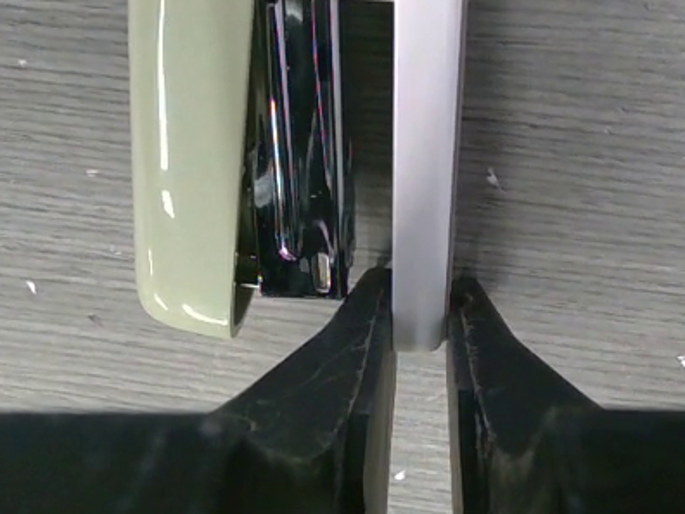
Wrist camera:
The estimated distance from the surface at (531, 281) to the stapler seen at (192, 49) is eight centimetres.
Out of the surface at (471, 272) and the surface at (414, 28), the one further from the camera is the surface at (471, 272).
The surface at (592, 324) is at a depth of fifteen centimetres.
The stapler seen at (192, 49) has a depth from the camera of ten centimetres.
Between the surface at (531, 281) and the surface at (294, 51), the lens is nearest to the surface at (294, 51).
